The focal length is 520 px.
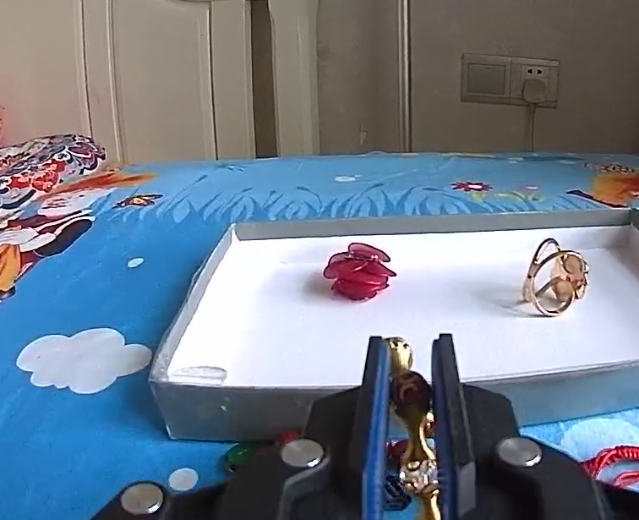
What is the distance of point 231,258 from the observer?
33.7 centimetres

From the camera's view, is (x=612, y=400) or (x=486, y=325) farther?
(x=486, y=325)

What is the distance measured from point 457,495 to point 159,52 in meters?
1.033

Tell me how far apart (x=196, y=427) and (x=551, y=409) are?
14.8cm

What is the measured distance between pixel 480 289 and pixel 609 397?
12.1 centimetres

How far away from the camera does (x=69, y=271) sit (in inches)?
14.65

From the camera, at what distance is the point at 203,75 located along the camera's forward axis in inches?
36.81

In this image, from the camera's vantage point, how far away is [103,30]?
0.949 m

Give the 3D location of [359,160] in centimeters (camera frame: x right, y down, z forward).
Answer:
(4.4, -11.2, 58.2)

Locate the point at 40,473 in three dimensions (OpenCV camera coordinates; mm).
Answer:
(-127, 94, 194)

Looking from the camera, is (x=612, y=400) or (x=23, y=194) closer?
(x=612, y=400)

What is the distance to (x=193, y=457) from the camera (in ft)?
0.677

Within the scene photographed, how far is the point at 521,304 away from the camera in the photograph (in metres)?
0.286

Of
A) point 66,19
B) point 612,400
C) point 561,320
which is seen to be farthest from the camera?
point 66,19

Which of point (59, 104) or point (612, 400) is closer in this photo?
point (612, 400)

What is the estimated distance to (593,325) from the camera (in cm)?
25.8

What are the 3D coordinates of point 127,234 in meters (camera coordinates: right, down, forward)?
(-0.166, -0.019, 0.427)

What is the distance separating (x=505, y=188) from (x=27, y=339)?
1.422ft

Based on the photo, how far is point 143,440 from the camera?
0.215 metres

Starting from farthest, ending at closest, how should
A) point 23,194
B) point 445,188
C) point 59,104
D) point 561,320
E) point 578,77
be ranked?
1. point 59,104
2. point 578,77
3. point 23,194
4. point 445,188
5. point 561,320

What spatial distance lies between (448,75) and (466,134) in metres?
0.114

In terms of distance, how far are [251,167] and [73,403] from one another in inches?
14.40

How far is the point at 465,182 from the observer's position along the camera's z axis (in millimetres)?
503
